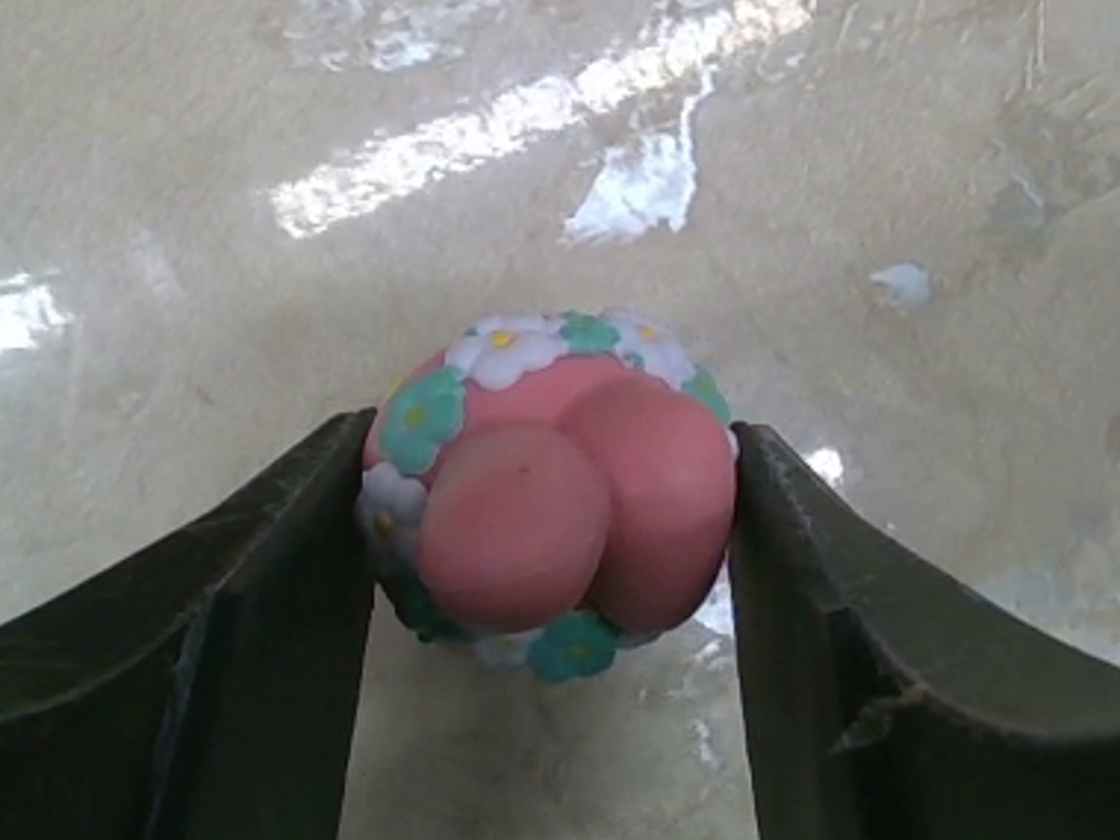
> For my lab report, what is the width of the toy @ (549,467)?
0.039 m
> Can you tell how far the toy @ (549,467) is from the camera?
0.103 m
